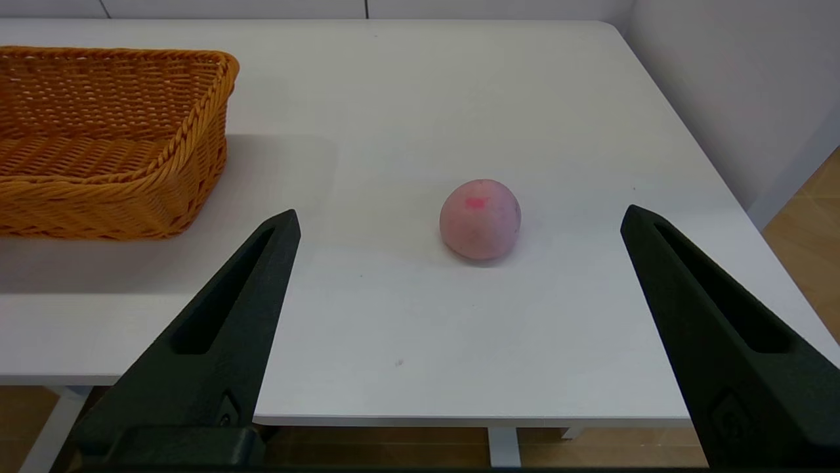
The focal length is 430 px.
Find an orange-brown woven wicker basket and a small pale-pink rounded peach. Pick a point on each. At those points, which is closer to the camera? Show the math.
Orange-brown woven wicker basket: at (111, 141), depth ≈ 40.2 cm
Small pale-pink rounded peach: at (480, 220), depth ≈ 28.1 cm
Comparison: 28.1 < 40.2
Answer: small pale-pink rounded peach
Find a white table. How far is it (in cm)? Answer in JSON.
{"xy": [420, 98], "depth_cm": 45.4}
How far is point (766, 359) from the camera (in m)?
0.075
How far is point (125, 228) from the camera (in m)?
0.303
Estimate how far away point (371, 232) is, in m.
0.322
